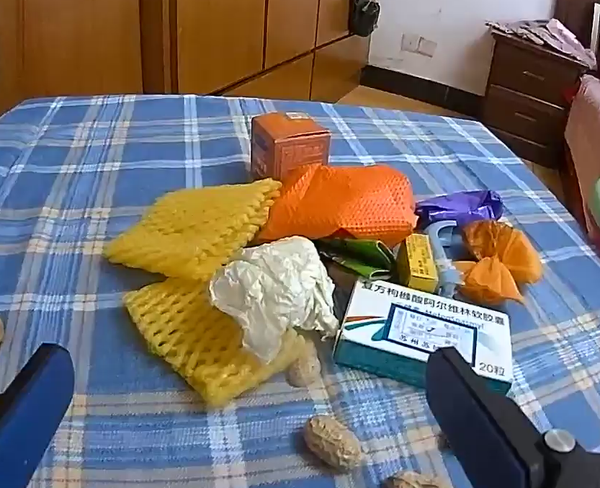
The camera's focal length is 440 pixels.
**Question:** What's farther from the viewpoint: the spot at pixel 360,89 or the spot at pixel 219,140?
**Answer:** The spot at pixel 360,89.

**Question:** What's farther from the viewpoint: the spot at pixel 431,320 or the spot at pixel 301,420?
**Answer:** The spot at pixel 431,320.

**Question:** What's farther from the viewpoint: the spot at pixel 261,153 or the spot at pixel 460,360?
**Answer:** The spot at pixel 261,153.

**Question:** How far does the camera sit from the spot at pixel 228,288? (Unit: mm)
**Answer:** Approximately 185 mm.

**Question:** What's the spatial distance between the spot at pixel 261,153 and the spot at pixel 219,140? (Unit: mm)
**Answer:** Approximately 90 mm.

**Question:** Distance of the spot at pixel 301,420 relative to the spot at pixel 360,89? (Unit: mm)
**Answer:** Approximately 2272 mm.

